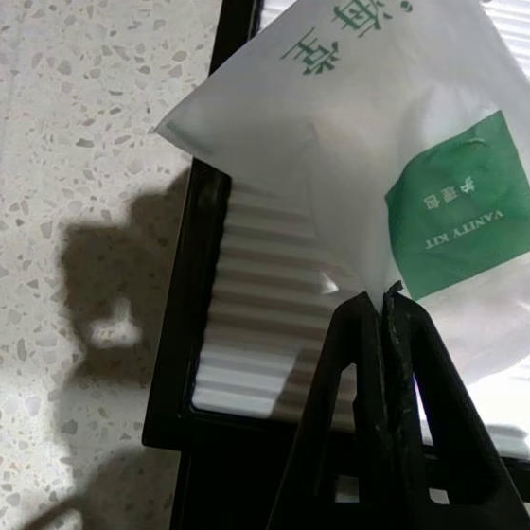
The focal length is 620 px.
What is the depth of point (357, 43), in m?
0.125
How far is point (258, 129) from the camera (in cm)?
12.9
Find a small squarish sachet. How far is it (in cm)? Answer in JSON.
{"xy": [460, 203], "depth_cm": 13.2}
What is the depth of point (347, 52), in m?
0.125
